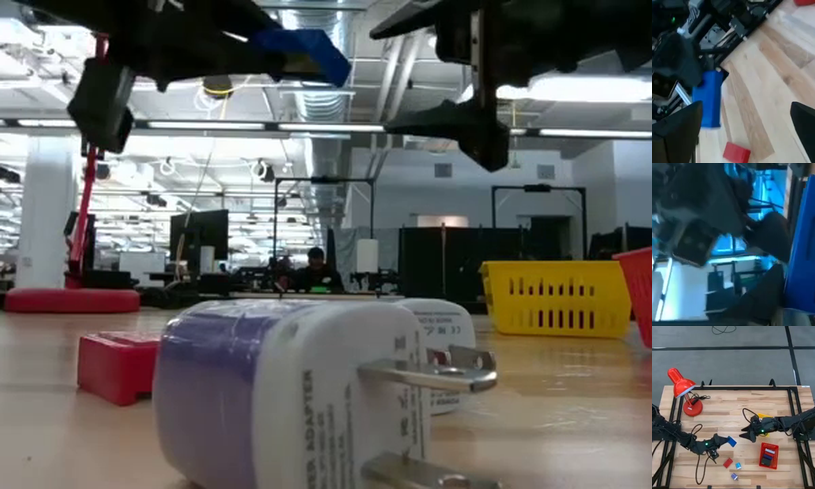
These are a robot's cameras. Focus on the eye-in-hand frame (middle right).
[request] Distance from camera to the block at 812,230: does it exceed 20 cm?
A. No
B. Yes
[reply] A. No
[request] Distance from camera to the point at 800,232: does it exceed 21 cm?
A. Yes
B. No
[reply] B. No
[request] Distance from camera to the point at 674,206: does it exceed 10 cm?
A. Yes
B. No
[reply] A. Yes
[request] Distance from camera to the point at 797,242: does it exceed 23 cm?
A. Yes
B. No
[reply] B. No
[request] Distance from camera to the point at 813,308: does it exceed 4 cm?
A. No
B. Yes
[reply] B. Yes
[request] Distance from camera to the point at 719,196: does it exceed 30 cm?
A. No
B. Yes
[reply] A. No
